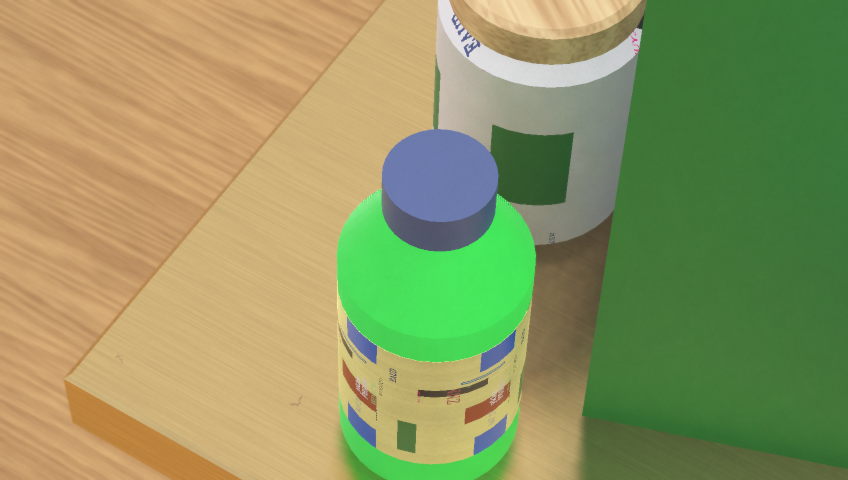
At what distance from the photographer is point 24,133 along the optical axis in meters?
1.879

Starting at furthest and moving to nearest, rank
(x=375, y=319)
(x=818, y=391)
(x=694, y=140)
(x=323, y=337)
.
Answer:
(x=323, y=337)
(x=818, y=391)
(x=375, y=319)
(x=694, y=140)

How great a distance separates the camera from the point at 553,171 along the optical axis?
663 mm

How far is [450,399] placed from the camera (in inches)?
23.96

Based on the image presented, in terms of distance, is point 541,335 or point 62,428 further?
point 62,428

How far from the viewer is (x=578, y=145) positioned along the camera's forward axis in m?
0.655

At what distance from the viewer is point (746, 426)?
650 millimetres

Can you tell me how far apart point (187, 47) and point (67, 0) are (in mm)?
122

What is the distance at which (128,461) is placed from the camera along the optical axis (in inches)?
66.78

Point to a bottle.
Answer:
(433,313)

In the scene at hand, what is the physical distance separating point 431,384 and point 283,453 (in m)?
0.073

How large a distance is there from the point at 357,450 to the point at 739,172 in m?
0.158

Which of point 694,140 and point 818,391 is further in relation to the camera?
point 818,391

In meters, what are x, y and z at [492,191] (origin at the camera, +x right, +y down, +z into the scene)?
(0.018, -0.012, 0.567)

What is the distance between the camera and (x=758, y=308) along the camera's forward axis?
1.972 ft

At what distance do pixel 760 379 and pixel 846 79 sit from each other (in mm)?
133

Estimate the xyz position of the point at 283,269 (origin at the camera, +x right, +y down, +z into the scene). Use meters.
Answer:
(-0.044, 0.009, 0.694)

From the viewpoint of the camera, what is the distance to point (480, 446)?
0.637 meters
